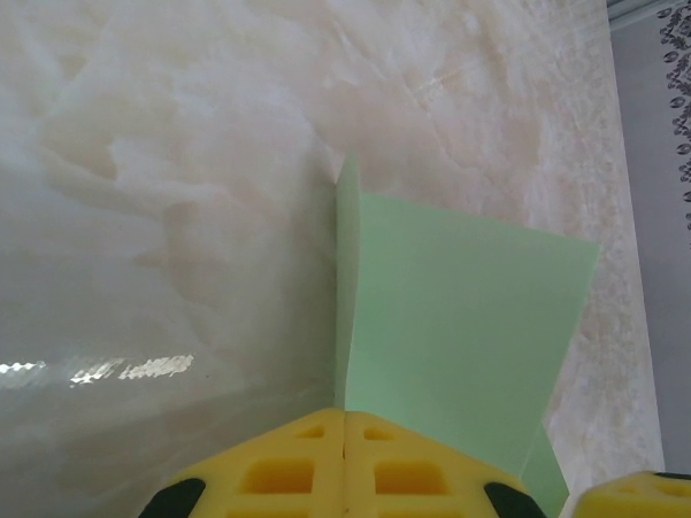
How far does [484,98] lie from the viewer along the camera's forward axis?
0.234 meters

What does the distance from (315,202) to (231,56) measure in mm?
45

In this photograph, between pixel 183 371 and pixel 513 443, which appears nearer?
pixel 183 371

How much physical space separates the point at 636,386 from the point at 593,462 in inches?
5.92

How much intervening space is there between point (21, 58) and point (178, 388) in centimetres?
7.1

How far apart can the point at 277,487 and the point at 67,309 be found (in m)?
0.051

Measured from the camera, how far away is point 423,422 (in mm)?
122

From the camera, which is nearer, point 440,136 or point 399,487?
point 399,487

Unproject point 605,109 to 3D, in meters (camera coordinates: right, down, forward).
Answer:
(0.257, -0.147, 0.447)

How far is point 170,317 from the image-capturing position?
0.098 m

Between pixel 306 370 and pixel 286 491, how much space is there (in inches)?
2.07

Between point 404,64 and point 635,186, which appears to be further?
point 635,186

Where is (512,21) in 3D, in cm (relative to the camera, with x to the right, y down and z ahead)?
(10.2, -14.6, 27.8)

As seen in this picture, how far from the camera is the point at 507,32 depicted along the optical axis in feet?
0.888

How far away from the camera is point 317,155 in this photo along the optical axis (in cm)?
13.8

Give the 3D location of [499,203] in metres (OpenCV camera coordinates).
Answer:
(0.078, -0.028, 0.231)

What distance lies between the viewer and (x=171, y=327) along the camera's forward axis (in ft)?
0.320

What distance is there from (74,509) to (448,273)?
3.77 inches

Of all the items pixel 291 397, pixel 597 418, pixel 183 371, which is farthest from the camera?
pixel 597 418

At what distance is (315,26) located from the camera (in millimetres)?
144

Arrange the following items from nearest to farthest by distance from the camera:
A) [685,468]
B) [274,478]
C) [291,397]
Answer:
[274,478] → [291,397] → [685,468]

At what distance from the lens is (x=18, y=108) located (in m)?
0.082

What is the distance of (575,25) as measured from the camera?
39.9 cm
